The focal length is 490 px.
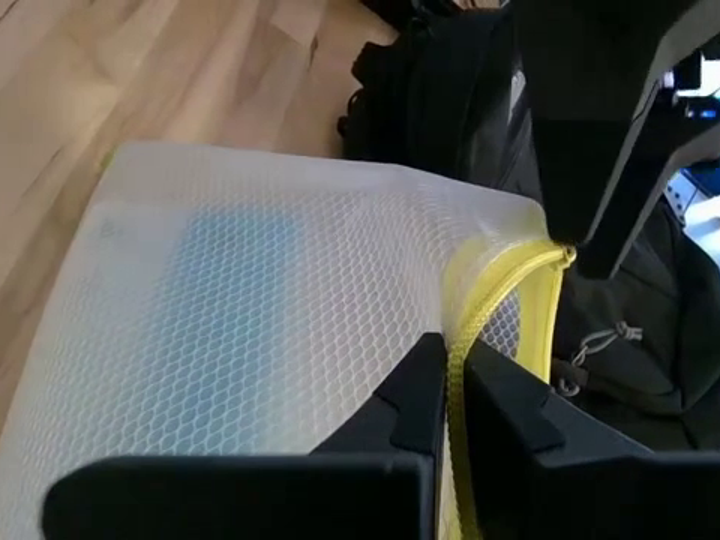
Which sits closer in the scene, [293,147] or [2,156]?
[2,156]

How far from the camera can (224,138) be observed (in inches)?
12.33

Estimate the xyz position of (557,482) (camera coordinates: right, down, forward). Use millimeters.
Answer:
(20, 22, 47)

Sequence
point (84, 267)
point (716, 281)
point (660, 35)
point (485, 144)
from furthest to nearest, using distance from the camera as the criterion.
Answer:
point (716, 281), point (485, 144), point (84, 267), point (660, 35)

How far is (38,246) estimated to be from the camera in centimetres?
23.9

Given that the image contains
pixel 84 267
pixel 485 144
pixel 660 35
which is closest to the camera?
pixel 660 35

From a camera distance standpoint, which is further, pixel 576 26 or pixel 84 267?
pixel 84 267

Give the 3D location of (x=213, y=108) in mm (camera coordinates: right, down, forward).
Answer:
(-92, -103, 318)

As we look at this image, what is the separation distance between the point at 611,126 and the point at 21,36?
29.6 cm

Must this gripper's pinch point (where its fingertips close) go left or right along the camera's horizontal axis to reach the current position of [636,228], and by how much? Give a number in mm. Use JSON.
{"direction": "right", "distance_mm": 78}

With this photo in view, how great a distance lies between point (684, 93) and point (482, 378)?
16.6cm

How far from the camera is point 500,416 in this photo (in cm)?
6.5

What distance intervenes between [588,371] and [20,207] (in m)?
0.38

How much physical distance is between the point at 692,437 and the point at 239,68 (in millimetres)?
468

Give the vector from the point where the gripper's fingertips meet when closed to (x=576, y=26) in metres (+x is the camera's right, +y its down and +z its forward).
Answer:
(0.038, -0.085, 0.019)

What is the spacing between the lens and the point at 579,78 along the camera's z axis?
0.418 ft

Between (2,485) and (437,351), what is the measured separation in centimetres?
19.2

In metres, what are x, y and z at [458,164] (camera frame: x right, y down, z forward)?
(0.063, -0.067, 0.303)

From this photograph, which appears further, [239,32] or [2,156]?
[239,32]

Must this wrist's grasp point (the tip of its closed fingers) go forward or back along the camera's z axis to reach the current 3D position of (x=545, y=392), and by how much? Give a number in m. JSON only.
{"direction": "back", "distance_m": 0.037}

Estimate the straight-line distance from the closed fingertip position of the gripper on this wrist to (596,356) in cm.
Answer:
32.8

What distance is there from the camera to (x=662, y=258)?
51.9 cm

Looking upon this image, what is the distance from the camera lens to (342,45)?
40.6 cm

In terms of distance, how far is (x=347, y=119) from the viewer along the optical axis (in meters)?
0.37

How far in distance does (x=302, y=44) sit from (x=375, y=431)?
14.82 inches

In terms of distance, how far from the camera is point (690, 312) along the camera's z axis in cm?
48.1

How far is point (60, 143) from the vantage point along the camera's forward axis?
10.26 inches
